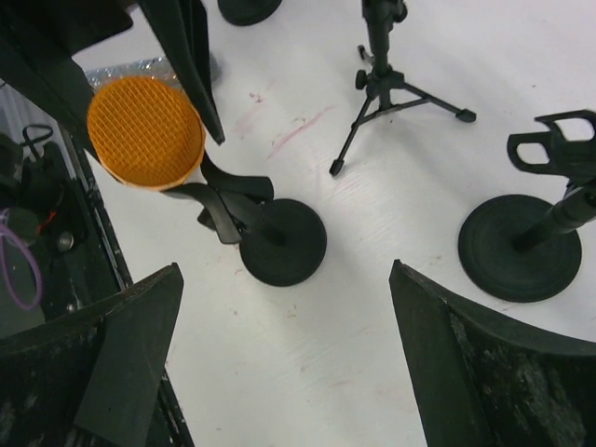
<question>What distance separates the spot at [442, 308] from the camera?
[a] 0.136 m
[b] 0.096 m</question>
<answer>[b] 0.096 m</answer>
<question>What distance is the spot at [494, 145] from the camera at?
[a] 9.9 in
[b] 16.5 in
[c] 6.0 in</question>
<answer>[b] 16.5 in</answer>
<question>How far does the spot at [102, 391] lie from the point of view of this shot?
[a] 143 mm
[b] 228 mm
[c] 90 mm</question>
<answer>[c] 90 mm</answer>
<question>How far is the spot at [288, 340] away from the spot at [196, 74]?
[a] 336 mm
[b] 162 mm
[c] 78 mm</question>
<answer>[a] 336 mm</answer>
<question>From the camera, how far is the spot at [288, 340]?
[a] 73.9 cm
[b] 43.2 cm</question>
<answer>[b] 43.2 cm</answer>
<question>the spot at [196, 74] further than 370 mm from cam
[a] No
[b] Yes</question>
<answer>[a] No</answer>
